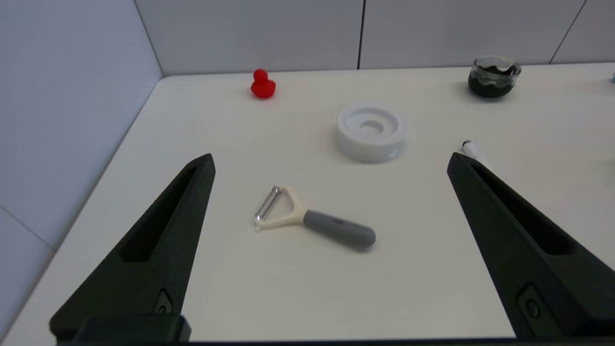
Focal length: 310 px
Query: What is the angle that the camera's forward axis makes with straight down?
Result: ~45 deg
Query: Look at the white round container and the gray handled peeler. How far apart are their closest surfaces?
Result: ~11.2 centimetres
